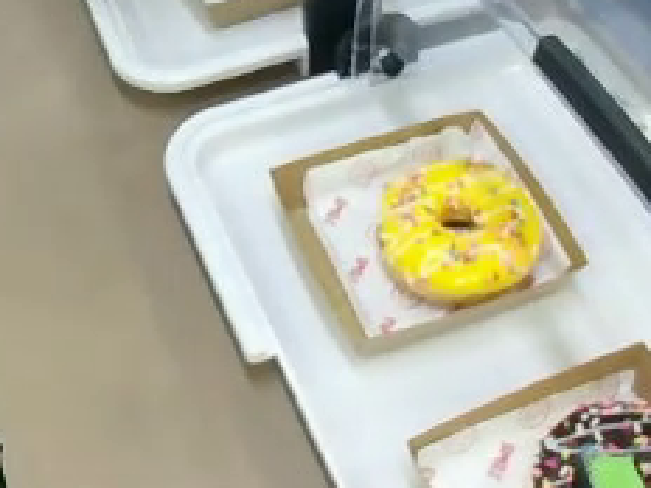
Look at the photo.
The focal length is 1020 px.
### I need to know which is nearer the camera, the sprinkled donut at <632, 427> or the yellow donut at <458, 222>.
The sprinkled donut.

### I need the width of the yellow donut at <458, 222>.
Around 9.0 centimetres.

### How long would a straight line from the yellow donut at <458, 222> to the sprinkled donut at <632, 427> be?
Around 15.6 centimetres.

